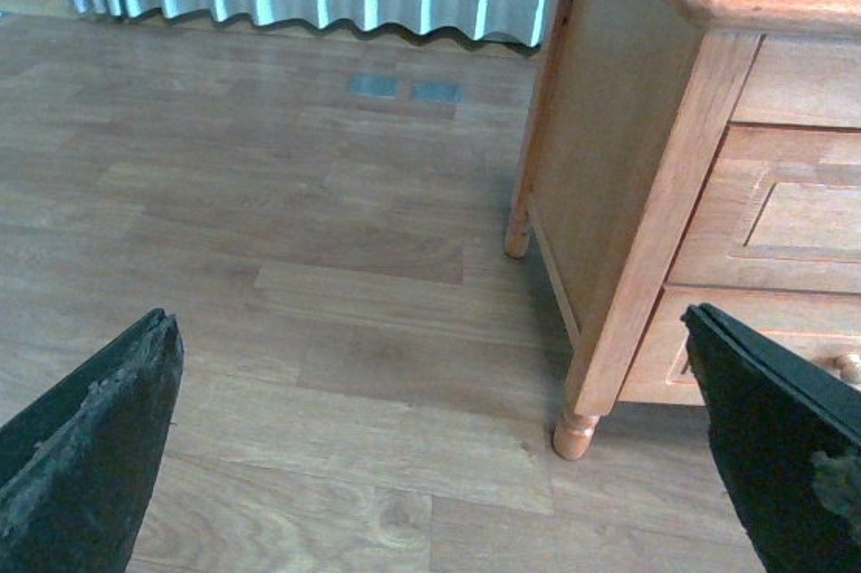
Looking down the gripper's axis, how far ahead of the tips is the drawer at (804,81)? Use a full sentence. Counting only the direction the gripper points, the drawer at (804,81) is ahead of the jaw tips by 30.9 cm.
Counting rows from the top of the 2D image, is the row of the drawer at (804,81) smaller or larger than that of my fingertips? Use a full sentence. The row number is smaller for the drawer at (804,81).
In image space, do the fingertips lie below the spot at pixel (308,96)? Yes.
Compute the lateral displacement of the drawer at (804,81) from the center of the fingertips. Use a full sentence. To line the gripper up with the drawer at (804,81), it needs to move 27.7 cm right.
